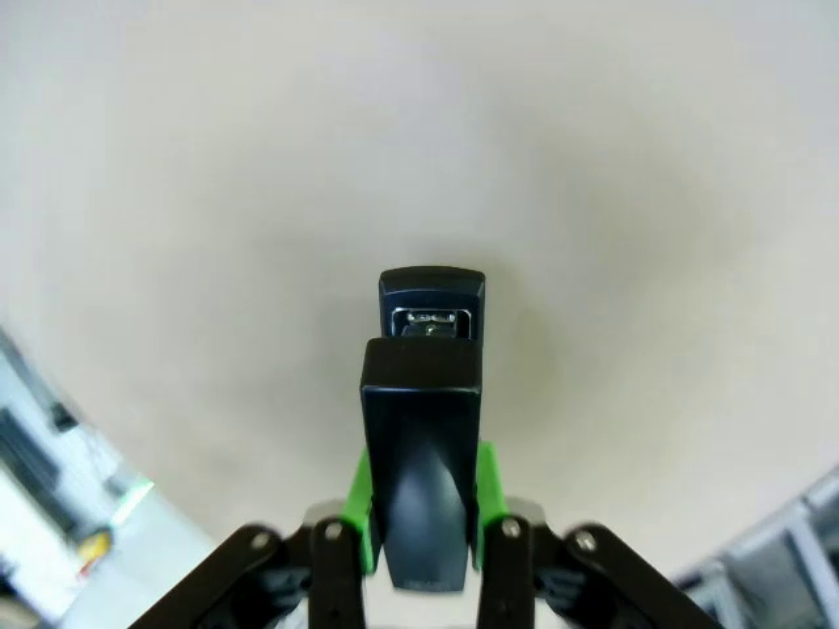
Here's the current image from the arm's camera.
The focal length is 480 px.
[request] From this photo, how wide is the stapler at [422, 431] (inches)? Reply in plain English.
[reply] The stapler at [422, 431] is roughly 1.0 in across.
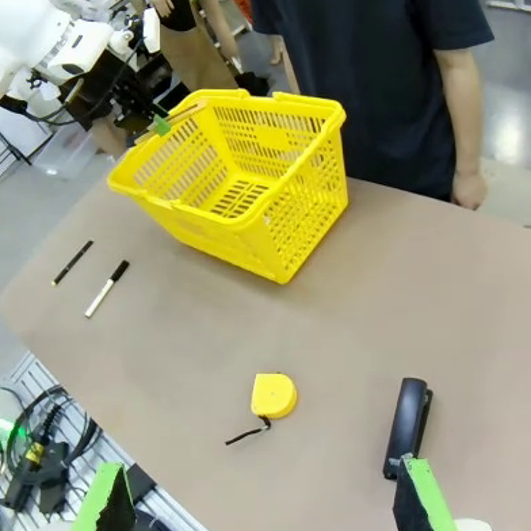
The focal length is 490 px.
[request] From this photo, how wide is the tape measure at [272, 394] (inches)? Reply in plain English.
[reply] The tape measure at [272, 394] is roughly 2.5 in across.
